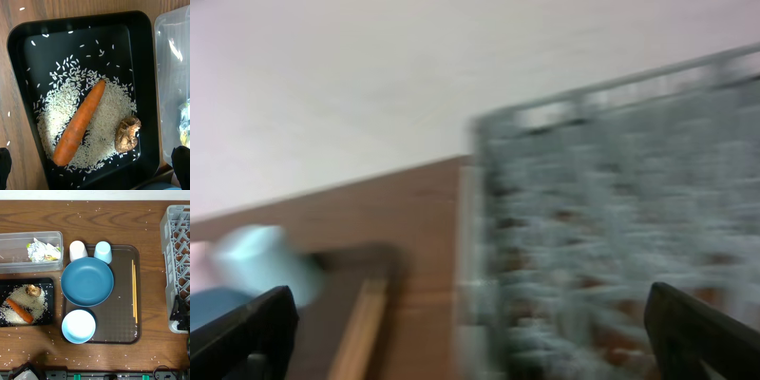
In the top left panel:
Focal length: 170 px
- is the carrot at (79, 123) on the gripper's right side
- no
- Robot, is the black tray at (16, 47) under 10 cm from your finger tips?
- no
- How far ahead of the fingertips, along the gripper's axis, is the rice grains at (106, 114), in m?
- Looks like 0.161 m.
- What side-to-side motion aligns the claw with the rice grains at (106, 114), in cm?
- For the rice grains at (106, 114): 2.3 cm to the right.
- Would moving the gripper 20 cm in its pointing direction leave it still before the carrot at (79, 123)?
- no
